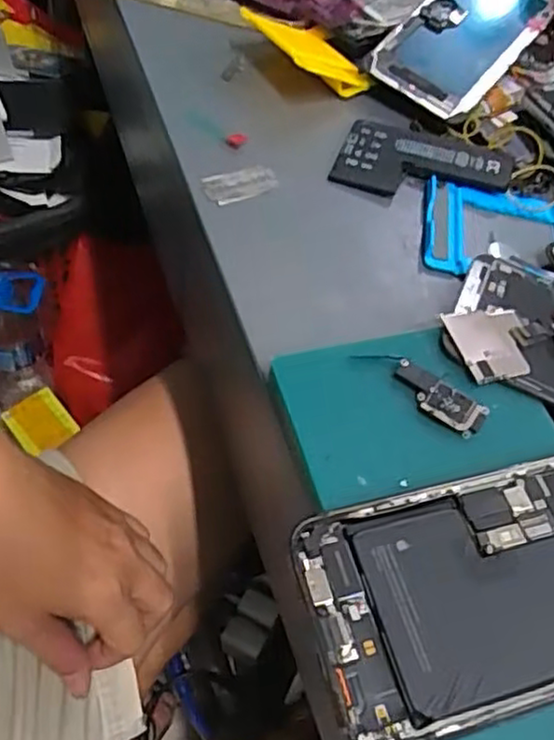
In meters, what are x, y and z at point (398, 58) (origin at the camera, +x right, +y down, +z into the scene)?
(0.077, -0.197, 0.428)

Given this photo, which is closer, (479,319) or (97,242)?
(479,319)

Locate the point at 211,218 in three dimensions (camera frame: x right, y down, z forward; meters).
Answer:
(-0.034, -0.079, 0.358)

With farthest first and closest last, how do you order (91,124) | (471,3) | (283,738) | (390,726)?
(91,124)
(283,738)
(471,3)
(390,726)

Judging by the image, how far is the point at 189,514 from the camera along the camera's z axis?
0.506 meters

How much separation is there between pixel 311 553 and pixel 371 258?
16.7cm

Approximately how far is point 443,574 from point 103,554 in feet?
0.714

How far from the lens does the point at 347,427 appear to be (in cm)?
27.2

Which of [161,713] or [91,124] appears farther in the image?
[91,124]

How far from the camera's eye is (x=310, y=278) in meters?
0.338

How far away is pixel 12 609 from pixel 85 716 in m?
0.133

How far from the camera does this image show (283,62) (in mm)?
436

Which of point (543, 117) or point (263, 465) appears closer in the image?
point (543, 117)

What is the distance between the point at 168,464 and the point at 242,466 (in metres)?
0.057

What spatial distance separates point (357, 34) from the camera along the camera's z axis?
435 mm

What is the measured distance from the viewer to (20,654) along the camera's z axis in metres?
0.430

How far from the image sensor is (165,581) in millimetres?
436

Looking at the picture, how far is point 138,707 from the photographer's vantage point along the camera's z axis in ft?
1.555

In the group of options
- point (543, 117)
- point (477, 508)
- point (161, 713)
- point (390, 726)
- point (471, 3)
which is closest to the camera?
point (390, 726)

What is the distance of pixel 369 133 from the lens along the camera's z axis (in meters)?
0.401

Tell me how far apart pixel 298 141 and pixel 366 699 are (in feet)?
0.968

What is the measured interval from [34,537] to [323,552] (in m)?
0.193

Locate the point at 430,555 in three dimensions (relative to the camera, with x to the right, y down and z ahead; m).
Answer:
(0.053, 0.063, 0.238)
